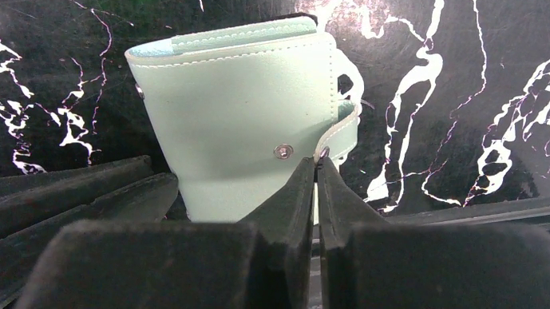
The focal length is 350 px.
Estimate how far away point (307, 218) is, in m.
0.084
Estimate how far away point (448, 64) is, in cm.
17.1
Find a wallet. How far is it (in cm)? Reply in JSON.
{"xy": [250, 109], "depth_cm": 14.4}
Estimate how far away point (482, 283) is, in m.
0.031
